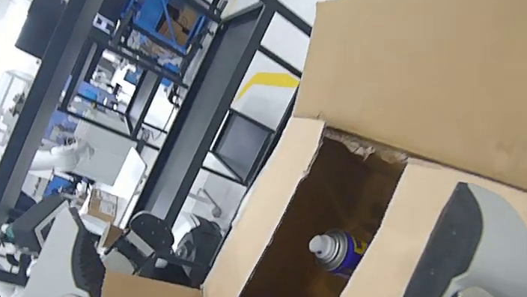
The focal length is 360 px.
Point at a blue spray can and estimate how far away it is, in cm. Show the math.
Location: (336, 252)
Opposite edges: (325, 267), (346, 232)
Size in the image = √((346 - 325)² + (267 - 232)²) = 41 px
Physical size ≈ 3.8 cm
Depth = focal length × physical size / size in the image = 360 × 3.8 / 41 = 33.4 cm
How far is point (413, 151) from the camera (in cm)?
24.6
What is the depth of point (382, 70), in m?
0.281
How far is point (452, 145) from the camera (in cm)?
21.9
